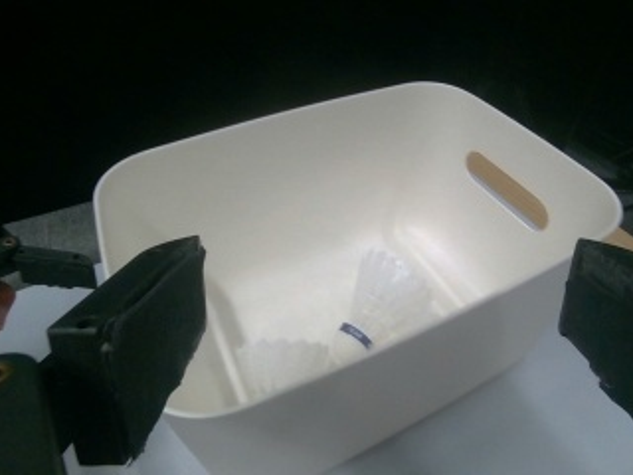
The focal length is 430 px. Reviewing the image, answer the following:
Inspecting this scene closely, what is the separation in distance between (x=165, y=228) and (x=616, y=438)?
334 mm

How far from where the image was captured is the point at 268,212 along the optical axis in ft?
1.116

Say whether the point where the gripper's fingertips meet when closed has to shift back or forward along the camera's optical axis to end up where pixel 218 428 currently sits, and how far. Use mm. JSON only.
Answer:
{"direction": "forward", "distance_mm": 46}

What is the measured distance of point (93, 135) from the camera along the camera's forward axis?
1178mm

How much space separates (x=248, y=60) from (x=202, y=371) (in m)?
1.076

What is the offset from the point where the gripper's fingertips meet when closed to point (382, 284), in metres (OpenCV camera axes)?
(0.043, 0.034, 0.258)

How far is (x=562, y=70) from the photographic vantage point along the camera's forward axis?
1277 mm

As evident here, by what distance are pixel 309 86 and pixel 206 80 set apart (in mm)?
311

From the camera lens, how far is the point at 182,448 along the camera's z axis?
286 millimetres

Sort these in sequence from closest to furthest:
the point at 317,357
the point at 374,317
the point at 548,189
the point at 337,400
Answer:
the point at 337,400
the point at 548,189
the point at 317,357
the point at 374,317

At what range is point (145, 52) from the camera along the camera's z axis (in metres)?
1.085

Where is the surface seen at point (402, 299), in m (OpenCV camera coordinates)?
(0.072, 0.052, 0.357)

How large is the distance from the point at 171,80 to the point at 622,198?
4.793 feet

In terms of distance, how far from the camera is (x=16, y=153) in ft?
3.721

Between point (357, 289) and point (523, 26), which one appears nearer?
point (357, 289)

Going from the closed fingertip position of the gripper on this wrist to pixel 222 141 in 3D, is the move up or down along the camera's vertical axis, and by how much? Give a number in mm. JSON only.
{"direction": "up", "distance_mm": 69}

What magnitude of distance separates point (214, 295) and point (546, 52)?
139.4 cm

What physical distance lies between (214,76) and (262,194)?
0.987m

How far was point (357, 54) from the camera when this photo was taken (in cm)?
131.4

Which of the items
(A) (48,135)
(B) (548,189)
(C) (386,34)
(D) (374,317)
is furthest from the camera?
(C) (386,34)

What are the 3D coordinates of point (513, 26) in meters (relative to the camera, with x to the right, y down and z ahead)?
(0.631, -0.676, 1.337)

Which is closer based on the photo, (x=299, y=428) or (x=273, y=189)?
(x=299, y=428)

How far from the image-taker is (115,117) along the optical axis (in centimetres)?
116.6

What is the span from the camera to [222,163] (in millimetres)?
295

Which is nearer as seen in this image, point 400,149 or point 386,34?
point 400,149

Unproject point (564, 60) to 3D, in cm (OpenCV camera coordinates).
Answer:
(75.4, -53.8, 125.9)

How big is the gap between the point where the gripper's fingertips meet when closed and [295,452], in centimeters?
14.0
